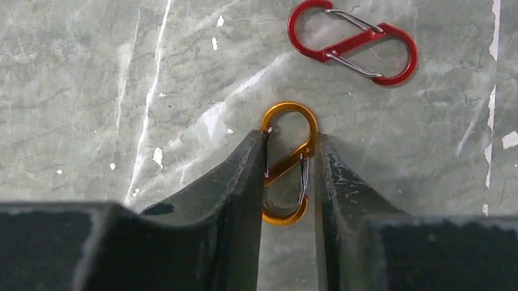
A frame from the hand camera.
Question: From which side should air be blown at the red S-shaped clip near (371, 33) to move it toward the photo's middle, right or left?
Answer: right

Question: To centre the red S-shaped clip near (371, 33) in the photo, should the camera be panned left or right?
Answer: right

